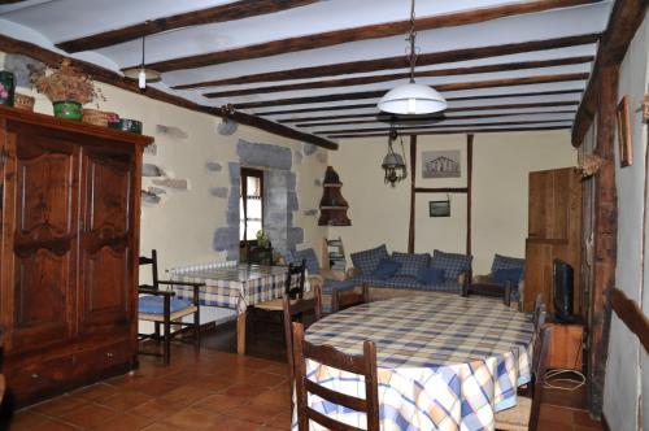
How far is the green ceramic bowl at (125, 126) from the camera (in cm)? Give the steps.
Opposite edges: (108, 123), (142, 129)
Physical size: about 26.9 cm
Size in the image = sqrt((142 - 108)^2 + (129 - 123)^2) = 35 px
Focal length: about 510 px
Depth = focal length * physical size / size in the image = 510 * 26.9 / 35 = 392.0 cm
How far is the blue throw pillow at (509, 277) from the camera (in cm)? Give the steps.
Opposite edges: (492, 275), (522, 275)
Physical size: about 39.6 cm
Size in the image = 522 - 492 = 30 px
Depth = focal length * physical size / size in the image = 510 * 39.6 / 30 = 673.2 cm
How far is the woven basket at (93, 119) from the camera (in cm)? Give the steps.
Opposite edges: (82, 117), (108, 121)
Physical size: about 19.4 cm
Size in the image = sqrt((108 - 82)^2 + (121 - 117)^2) = 26 px
Depth = focal length * physical size / size in the image = 510 * 19.4 / 26 = 380.5 cm
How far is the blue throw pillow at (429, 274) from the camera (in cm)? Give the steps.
Opposite edges: (417, 276), (444, 276)
Physical size: about 37.6 cm
Size in the image = 444 - 417 = 27 px
Depth = focal length * physical size / size in the image = 510 * 37.6 / 27 = 710.2 cm
